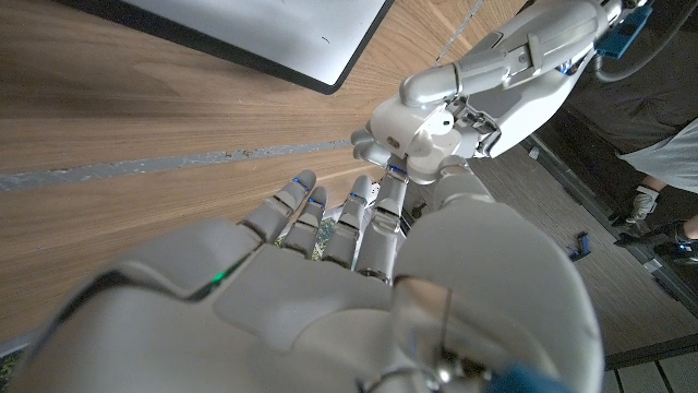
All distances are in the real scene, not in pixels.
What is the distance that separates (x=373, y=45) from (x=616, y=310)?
2.133 m

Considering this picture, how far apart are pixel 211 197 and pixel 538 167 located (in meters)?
1.816

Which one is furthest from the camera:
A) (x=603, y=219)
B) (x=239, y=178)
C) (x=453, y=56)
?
(x=603, y=219)

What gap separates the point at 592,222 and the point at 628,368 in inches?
35.20

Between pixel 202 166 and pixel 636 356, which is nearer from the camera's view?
pixel 202 166

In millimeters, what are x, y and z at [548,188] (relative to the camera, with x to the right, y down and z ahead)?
(1225, -98, 1523)

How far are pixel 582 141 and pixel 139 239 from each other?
182.3 cm

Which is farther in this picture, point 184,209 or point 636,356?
point 636,356

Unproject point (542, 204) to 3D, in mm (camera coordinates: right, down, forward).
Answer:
(1221, -3, 1562)

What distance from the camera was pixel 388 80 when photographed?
16.31 inches

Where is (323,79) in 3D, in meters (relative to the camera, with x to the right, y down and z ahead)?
(-0.037, -0.144, 0.301)

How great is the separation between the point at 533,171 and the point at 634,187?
446 millimetres

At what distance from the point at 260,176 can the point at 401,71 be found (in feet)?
0.953

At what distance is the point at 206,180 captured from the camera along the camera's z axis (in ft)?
1.026

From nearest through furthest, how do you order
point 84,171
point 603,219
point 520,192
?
1. point 84,171
2. point 603,219
3. point 520,192

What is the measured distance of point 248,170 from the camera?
35.1 centimetres

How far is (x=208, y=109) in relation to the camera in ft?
0.794

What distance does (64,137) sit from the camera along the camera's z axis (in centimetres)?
18.3

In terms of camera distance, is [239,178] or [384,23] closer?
[384,23]

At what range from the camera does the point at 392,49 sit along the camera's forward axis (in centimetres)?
35.7

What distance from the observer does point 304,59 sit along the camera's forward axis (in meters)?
0.261

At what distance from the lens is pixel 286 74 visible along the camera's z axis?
25.9cm

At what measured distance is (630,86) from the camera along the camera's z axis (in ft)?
3.377
